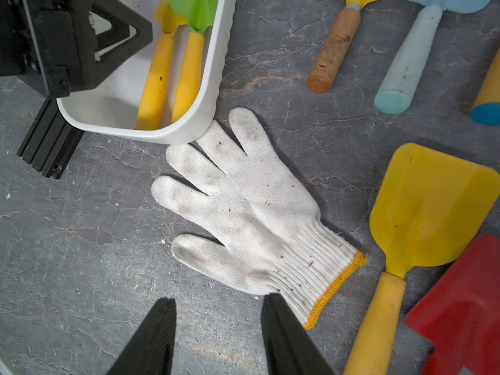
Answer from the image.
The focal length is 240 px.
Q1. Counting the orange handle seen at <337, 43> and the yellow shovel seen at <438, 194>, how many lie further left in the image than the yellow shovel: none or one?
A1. one

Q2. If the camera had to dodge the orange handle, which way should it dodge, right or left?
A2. left

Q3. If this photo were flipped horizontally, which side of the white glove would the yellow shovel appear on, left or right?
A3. left

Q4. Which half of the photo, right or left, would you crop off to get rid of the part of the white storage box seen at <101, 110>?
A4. left

